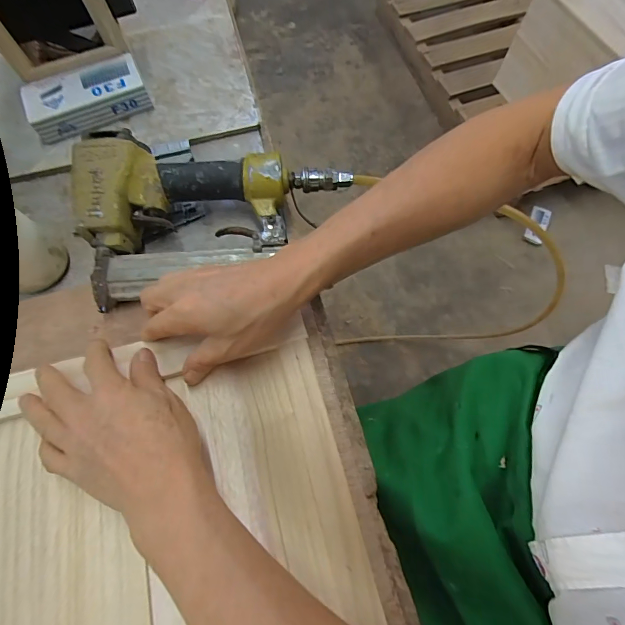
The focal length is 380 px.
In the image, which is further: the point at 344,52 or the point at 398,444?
the point at 344,52

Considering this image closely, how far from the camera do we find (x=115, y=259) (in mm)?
340

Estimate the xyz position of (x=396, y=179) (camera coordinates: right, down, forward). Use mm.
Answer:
(62, -98, 281)

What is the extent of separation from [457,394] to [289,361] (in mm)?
165

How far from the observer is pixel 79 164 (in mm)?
340

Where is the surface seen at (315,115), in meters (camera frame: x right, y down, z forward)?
(0.012, -0.714, 1.374)

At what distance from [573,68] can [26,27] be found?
1368 millimetres

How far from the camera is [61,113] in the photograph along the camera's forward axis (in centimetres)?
40.7

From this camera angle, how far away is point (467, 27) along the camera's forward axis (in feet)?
4.552

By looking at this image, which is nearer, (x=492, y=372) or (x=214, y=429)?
(x=214, y=429)

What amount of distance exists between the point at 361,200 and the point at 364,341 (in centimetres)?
77.8

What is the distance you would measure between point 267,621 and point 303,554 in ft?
0.331

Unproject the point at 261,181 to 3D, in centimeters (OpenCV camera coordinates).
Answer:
(-4.6, -12.0, 34.8)

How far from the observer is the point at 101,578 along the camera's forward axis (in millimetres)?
262

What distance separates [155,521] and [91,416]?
3.26 inches

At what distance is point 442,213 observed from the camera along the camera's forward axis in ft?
0.925

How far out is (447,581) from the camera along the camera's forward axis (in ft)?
0.959

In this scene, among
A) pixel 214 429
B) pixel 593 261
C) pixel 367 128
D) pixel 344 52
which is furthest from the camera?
pixel 344 52

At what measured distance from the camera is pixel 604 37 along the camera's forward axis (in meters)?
1.072

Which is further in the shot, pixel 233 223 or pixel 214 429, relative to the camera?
pixel 233 223

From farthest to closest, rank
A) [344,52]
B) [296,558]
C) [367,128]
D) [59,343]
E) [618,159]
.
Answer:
[344,52] > [367,128] > [59,343] > [296,558] > [618,159]

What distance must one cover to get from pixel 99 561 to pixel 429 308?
0.963 meters

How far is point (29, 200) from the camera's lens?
1.358 feet
